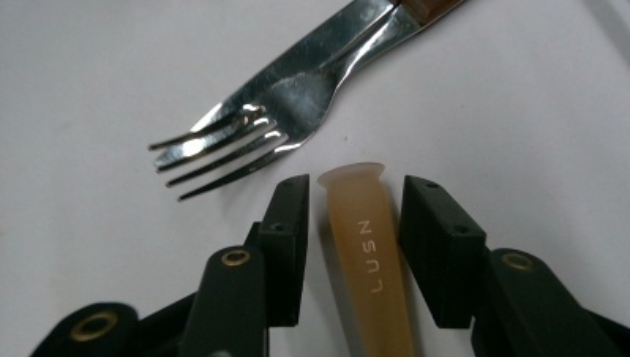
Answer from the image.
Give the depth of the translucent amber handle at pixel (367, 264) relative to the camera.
Roughly 8.6 cm
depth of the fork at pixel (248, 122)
Roughly 12.1 cm
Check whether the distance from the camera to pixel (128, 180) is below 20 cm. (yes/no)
Yes
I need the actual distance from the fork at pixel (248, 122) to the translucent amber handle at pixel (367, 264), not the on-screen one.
Roughly 6.5 cm
